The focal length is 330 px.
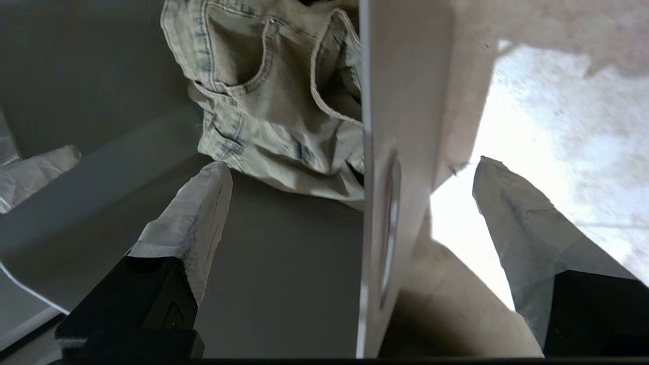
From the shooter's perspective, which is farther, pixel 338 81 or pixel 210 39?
pixel 338 81

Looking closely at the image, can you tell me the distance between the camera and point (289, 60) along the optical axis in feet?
1.052

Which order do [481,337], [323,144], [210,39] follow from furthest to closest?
1. [481,337]
2. [323,144]
3. [210,39]

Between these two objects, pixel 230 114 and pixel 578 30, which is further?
pixel 230 114

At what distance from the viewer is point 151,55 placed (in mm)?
384

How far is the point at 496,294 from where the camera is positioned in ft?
1.410

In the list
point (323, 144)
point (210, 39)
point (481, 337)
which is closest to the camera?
point (210, 39)

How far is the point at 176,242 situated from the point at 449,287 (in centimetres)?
44.9

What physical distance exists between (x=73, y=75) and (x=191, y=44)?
0.471ft

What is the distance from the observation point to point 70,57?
12.55 inches

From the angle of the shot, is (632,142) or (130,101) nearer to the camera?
(632,142)

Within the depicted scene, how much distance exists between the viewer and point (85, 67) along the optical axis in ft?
1.090

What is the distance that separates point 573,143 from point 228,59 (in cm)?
34.7

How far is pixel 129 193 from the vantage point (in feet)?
1.311

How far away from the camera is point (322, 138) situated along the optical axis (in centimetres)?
34.2

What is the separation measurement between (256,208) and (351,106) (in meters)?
0.176

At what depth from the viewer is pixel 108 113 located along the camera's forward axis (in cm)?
36.3

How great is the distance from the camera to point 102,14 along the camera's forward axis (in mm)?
333

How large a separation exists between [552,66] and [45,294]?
1.675ft

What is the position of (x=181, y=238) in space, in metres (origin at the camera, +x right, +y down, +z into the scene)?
(-0.037, 0.014, 0.084)

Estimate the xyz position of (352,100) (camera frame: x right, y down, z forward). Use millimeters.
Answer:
(29, -87, 340)

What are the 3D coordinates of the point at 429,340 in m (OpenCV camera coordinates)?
(0.161, 0.241, 0.500)

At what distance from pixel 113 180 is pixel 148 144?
0.060m
